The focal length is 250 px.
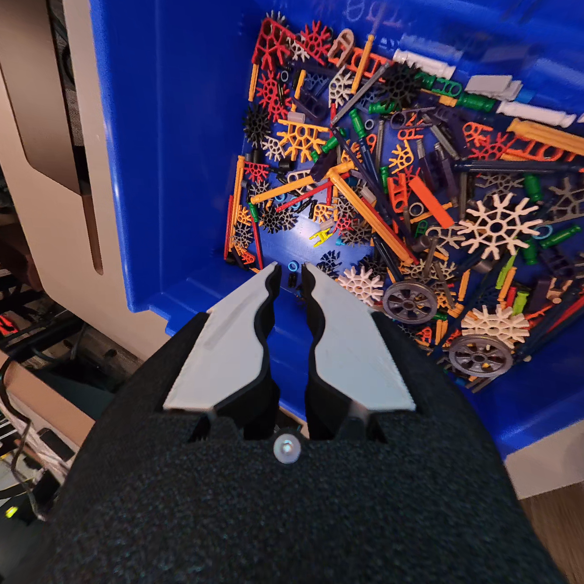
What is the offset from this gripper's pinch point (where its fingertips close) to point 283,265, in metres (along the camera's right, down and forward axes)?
(-0.008, -0.010, 0.082)

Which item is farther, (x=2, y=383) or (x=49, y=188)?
(x=2, y=383)

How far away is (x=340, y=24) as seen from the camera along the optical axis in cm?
13.5

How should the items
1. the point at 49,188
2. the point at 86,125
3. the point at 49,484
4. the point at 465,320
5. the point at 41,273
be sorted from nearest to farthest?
the point at 465,320 → the point at 86,125 → the point at 49,188 → the point at 41,273 → the point at 49,484

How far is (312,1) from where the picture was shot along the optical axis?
0.127 meters

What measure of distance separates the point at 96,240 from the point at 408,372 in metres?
0.415

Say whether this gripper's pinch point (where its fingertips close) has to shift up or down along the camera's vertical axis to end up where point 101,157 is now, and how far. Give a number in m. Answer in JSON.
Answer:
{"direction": "up", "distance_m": 0.130}

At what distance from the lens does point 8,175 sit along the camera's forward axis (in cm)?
34.7

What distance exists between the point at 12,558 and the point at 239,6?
426.9 centimetres

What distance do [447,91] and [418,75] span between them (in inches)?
0.73

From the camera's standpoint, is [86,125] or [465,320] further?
[86,125]

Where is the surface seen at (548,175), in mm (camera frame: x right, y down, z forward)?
(143, -65, 136)

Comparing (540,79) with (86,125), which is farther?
(86,125)

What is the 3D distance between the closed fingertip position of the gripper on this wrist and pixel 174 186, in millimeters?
95

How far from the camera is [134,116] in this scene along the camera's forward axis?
0.122m

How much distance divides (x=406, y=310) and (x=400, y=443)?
0.156m

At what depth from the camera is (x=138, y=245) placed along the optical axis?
0.161 meters

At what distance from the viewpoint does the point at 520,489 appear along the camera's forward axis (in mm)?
245

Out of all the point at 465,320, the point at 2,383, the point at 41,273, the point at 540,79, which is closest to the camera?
the point at 540,79

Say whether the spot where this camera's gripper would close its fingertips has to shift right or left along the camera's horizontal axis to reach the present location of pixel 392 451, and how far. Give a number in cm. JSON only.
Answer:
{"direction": "right", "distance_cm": 2.1}

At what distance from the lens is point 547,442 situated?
0.211 meters

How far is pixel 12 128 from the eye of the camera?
0.299 meters

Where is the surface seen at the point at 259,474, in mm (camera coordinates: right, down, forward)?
(-6, 35, 47)

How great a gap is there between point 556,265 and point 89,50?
396 mm

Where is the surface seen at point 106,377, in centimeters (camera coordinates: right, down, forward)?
(-43.0, 19.9, 56.7)

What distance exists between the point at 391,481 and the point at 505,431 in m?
0.186

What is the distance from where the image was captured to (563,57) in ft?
0.314
